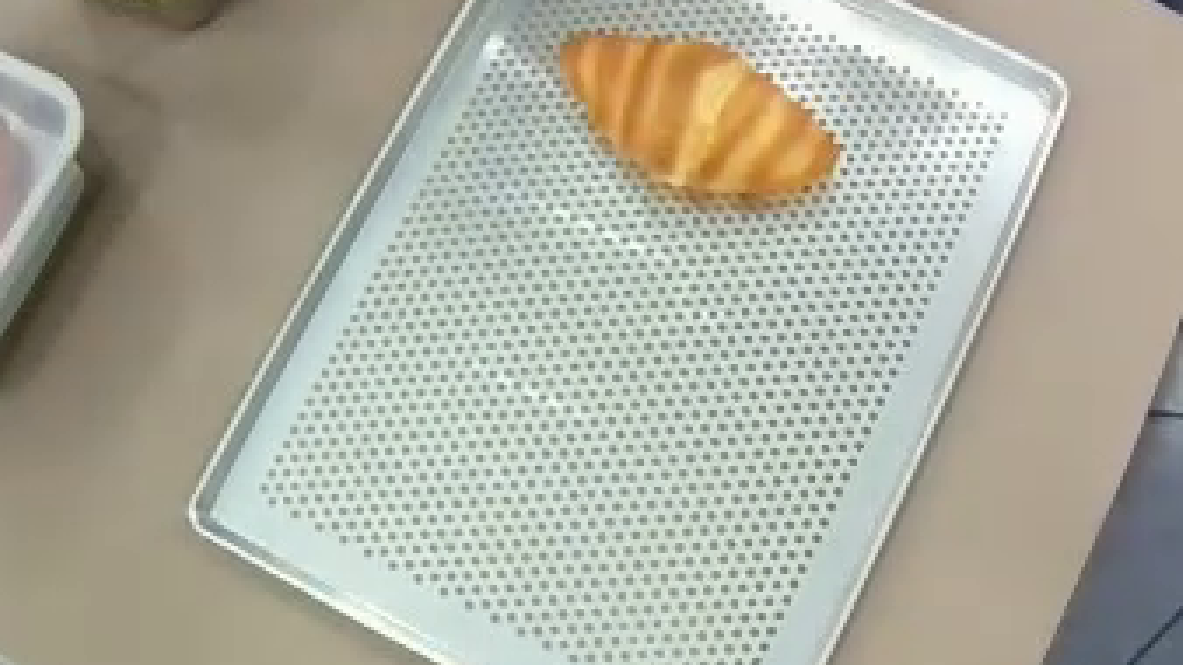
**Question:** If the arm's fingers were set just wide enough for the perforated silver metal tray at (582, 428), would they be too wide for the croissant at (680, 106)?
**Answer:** yes

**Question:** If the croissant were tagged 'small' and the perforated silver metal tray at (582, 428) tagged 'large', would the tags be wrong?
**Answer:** no

